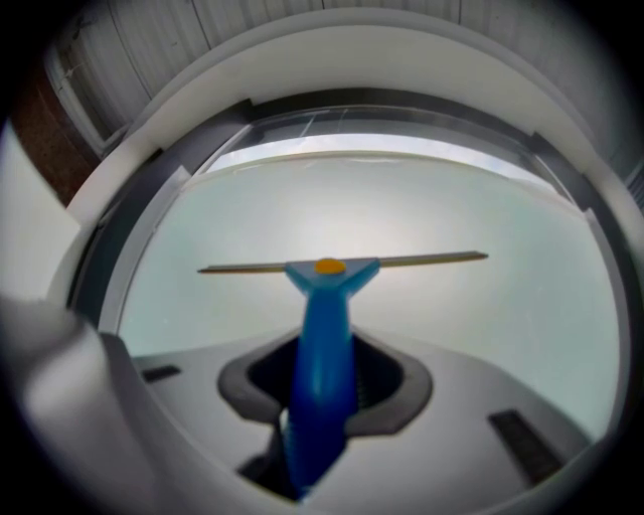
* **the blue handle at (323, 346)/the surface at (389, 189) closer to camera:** the blue handle at (323, 346)
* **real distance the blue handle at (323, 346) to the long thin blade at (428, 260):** 147 millimeters
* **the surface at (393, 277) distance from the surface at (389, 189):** 138 millimeters
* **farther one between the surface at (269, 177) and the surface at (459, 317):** the surface at (269, 177)
